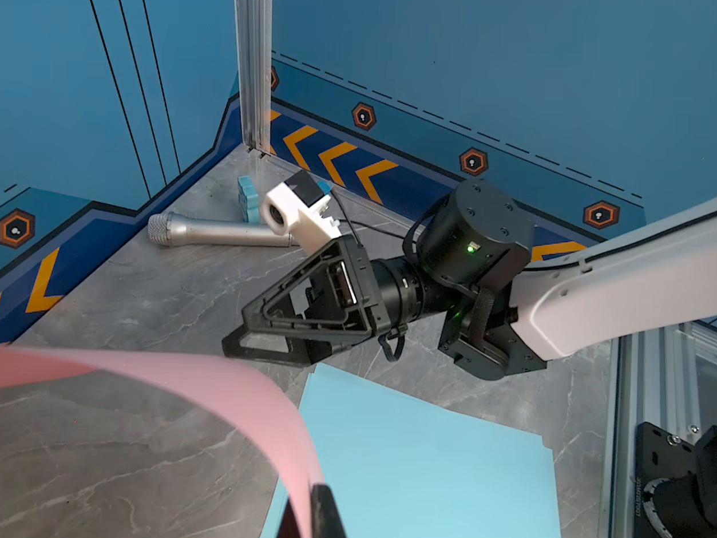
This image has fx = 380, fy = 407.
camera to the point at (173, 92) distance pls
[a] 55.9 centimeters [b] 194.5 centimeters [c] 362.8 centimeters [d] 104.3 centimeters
[a]
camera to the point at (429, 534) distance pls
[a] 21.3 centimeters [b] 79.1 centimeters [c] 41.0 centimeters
[c]
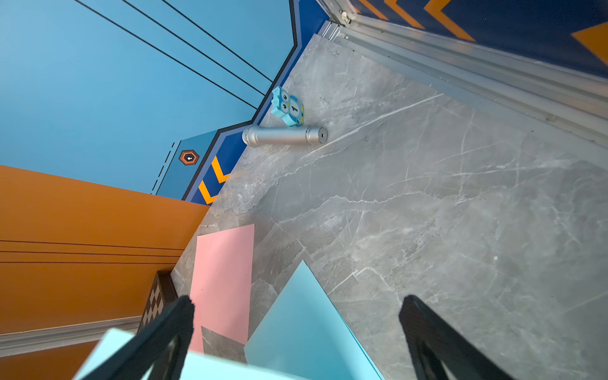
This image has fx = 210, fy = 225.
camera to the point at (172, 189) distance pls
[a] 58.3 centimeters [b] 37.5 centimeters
[a]
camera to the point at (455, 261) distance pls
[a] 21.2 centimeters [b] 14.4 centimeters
[a]
